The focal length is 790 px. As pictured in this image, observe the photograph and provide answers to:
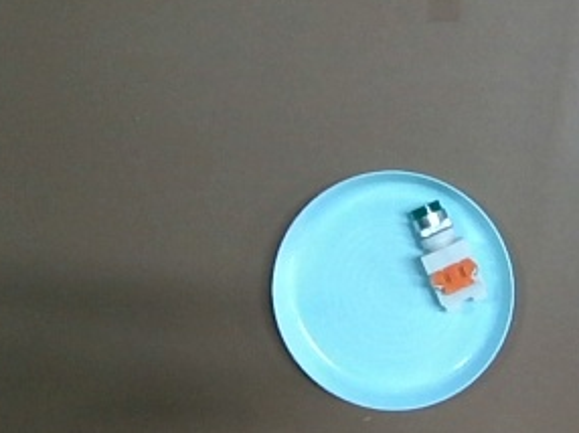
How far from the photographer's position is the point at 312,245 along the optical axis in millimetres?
612

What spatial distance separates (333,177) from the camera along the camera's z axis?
60.9 cm

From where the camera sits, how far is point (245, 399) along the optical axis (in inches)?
25.05

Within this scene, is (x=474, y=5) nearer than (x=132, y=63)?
Yes

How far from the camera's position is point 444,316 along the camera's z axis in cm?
59.6

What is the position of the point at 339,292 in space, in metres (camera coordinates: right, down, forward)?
(0.040, 0.059, 0.611)

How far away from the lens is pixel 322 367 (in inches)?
24.17

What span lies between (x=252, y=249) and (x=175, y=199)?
0.071m

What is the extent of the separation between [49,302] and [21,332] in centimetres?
3.5

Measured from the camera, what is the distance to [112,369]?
2.157 ft

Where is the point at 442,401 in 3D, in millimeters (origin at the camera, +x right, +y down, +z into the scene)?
(116, 142, 586)

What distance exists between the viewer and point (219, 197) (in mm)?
629

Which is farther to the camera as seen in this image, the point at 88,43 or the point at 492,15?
the point at 88,43

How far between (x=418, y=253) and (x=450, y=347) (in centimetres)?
7.7

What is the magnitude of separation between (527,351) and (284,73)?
0.284m

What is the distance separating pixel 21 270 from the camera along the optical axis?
667mm

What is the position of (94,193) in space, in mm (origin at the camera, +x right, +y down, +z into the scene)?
(-149, -18, 649)

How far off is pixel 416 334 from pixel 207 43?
0.275 meters

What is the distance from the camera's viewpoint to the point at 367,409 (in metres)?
0.616

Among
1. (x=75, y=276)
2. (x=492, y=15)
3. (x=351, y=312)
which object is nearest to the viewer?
(x=492, y=15)

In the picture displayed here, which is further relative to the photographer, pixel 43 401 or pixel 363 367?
pixel 43 401

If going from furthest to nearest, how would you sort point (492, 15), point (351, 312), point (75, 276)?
point (75, 276), point (351, 312), point (492, 15)

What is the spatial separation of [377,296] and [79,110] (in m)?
0.272
